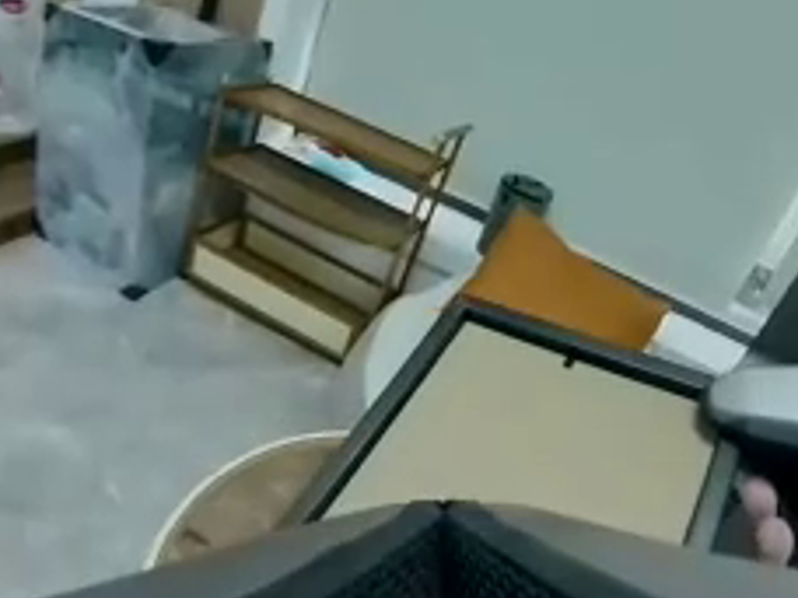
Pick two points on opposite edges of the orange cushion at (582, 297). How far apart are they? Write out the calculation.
Actual span ≈ 51.3 cm
Endpoints: (491, 251), (654, 333)
Span in pixels = √((654 - 491)² + (333 - 251)²) = 182 px
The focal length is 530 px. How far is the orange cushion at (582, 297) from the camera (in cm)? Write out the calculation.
Depth = focal length × actual span / span in pixels = 530 × 51.3 / 182 = 149.4 cm
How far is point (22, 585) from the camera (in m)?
0.732
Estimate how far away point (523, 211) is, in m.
1.498
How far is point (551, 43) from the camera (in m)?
1.562
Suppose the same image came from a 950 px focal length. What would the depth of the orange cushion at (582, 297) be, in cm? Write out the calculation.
Depth = focal length × actual span / span in pixels = 950 × 51.3 / 182 = 267.8 cm
